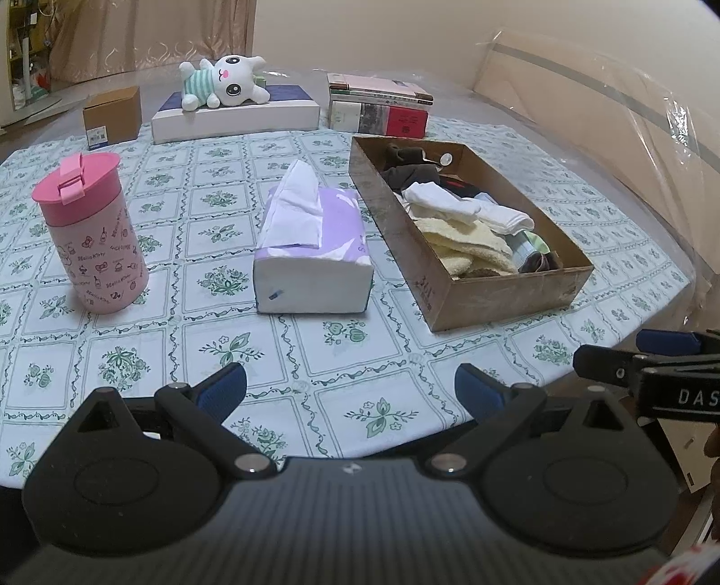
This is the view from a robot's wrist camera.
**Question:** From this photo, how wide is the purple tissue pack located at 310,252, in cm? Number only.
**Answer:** 9.2

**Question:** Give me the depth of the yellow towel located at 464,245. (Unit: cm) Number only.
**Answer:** 34.6

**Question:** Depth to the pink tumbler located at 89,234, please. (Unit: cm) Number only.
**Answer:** 21.8

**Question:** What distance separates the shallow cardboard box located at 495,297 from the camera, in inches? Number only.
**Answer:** 11.7

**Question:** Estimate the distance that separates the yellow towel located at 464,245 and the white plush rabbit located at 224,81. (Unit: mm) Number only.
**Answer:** 557

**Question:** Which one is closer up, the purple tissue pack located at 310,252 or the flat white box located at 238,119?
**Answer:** purple tissue pack

